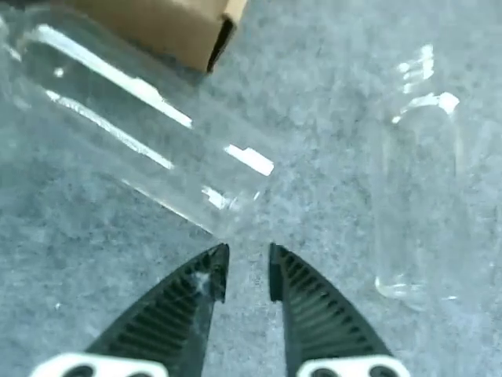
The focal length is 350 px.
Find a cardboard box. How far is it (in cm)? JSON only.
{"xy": [192, 31], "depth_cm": 12.5}
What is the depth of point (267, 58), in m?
0.164
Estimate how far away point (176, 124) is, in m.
0.148
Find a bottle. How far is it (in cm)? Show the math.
Pixel: (149, 129)
Edge pixels: (96, 165), (154, 60)
Apparent size = sqrt((154 - 96)^2 + (165 - 60)^2) = 120 px
Real size: about 5.0 cm
Depth = focal length * real size / apparent size = 350 * 5.0 / 120 = 14.6 cm
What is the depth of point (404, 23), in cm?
19.1
